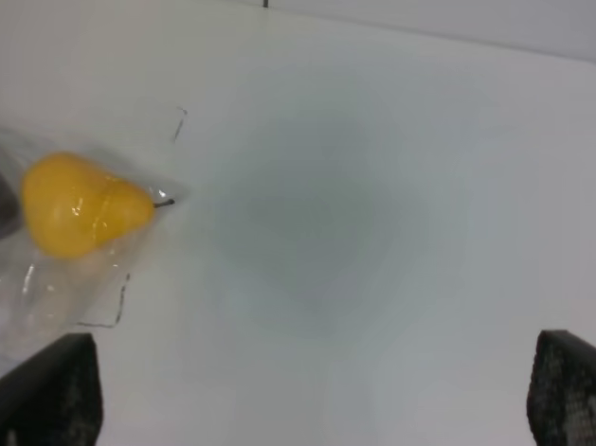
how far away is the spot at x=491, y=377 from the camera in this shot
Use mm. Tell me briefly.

Estimated at 406 mm.

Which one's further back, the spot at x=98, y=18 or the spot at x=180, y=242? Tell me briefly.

The spot at x=98, y=18 is further.

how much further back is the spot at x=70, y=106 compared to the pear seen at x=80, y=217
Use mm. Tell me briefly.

The spot at x=70, y=106 is 111 mm farther back.

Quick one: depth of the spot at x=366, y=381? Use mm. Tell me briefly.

Depth: 400 mm.

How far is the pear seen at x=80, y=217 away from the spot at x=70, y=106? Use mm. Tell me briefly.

~159 mm

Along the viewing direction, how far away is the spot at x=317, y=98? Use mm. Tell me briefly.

547 mm from the camera.

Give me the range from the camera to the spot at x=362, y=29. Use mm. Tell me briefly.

601 mm or so.

